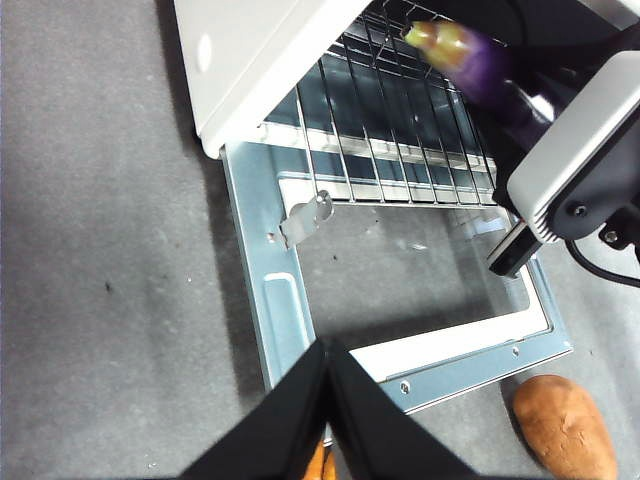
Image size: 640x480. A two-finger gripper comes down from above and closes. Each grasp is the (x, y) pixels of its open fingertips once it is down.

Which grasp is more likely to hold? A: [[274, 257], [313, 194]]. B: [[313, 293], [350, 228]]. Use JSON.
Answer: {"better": "A", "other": "misses"}

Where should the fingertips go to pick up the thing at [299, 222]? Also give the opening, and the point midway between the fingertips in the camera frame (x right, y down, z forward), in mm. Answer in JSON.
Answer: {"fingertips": [[283, 265], [308, 191]], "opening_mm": 53, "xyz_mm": [-16, -8, 241]}

